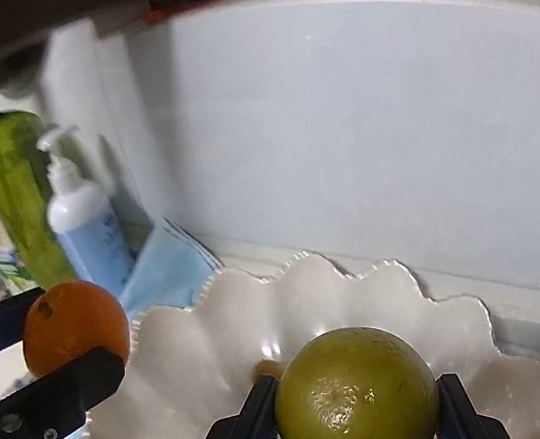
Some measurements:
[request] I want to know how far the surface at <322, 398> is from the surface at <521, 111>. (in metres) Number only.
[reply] 0.184
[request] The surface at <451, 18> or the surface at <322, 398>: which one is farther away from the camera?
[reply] surface at <451, 18>
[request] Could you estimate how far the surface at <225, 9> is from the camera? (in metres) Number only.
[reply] 0.228
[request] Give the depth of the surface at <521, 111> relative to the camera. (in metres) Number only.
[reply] 0.178
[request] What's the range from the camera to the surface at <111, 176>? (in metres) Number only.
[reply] 0.371
